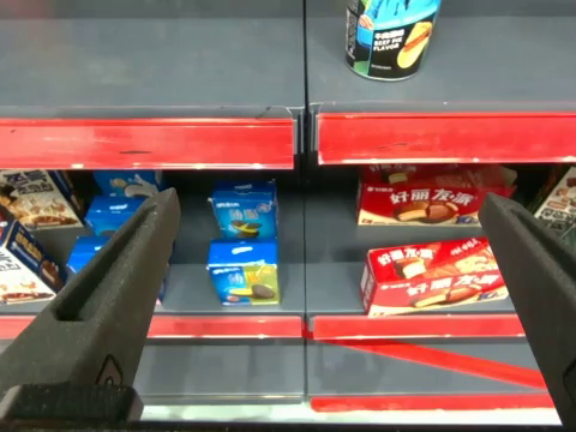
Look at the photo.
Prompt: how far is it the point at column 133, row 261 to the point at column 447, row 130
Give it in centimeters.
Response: Approximately 30 cm.

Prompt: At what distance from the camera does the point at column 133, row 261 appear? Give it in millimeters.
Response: Approximately 93 mm.

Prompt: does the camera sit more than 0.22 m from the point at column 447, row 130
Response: Yes

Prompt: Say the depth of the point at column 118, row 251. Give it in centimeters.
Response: Roughly 10 cm.

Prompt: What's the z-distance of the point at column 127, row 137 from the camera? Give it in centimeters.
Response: I'd say 32 cm.

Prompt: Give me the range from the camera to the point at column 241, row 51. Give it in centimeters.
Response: Roughly 37 cm.

